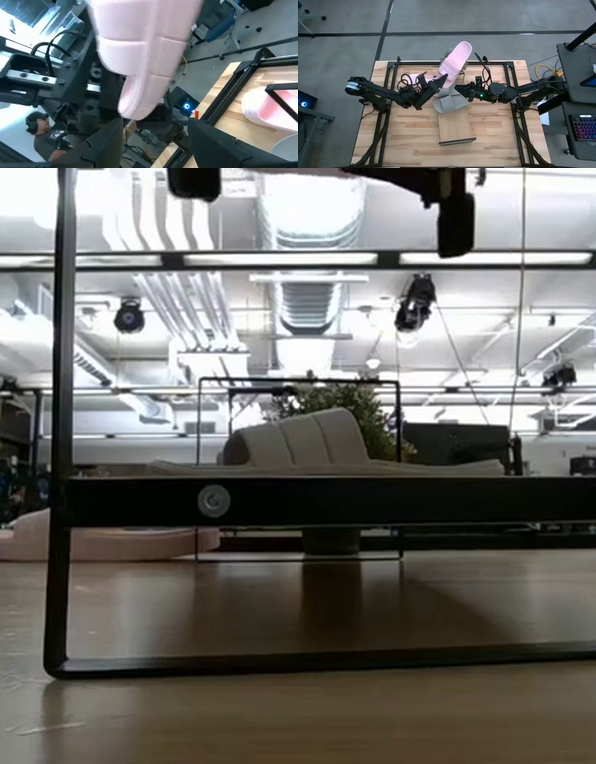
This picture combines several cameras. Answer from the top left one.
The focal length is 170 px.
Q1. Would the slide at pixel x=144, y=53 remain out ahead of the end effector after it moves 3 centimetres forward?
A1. no

